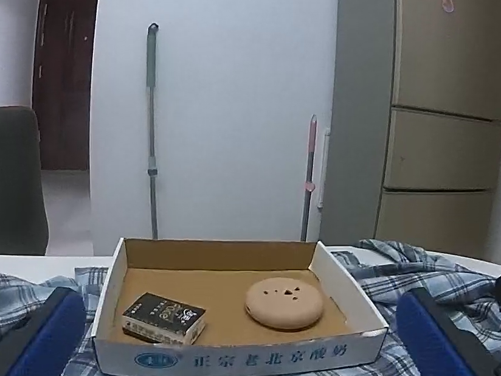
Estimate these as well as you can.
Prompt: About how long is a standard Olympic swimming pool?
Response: 50 metres

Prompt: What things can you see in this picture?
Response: I can see an open cardboard box, a small dark packet, a round tan object, a plaid cloth, two poles, a tall cabinet or fridge, a dark door, part of a chair and blue gripper fingers.

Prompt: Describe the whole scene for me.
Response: An open, shallow cardboard box sits on a plaid cloth, holding a small dark packet and a round tan object with a few holes in its top. Behind it are two upright poles against a pale surface, with a tall grey and tan cabinet or fridge on the right. A dark door and part of a chair are on the left, and blue gripper fingers show at the lower edges.

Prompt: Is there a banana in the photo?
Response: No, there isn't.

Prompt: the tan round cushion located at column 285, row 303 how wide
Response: Around 81 millimetres, I'd say.

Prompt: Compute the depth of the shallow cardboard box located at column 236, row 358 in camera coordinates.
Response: The shallow cardboard box located at column 236, row 358 sits about 262 millimetres away.

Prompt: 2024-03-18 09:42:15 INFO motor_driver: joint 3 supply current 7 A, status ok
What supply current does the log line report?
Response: The log line reports a supply current of 7 A.

